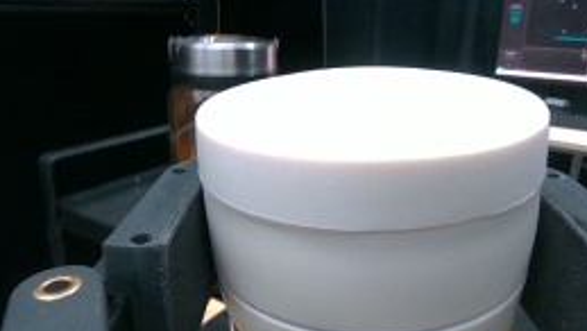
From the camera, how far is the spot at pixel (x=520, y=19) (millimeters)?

1648

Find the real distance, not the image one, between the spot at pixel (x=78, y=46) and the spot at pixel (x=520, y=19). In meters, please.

1.389

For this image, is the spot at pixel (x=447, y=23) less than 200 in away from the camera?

yes

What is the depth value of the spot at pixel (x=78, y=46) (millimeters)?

1128

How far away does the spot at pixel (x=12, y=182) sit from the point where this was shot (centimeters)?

107.2

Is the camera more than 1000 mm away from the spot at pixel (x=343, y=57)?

yes

